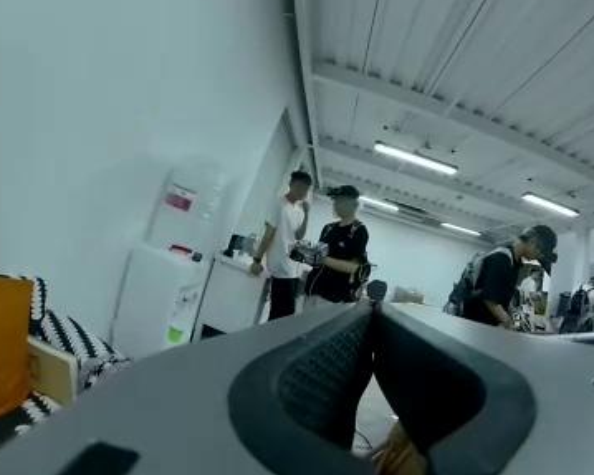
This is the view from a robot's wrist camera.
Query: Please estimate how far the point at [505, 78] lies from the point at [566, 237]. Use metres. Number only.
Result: 4.53
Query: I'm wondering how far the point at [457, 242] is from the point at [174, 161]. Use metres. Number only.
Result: 4.90
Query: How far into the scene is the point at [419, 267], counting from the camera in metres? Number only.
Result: 4.46
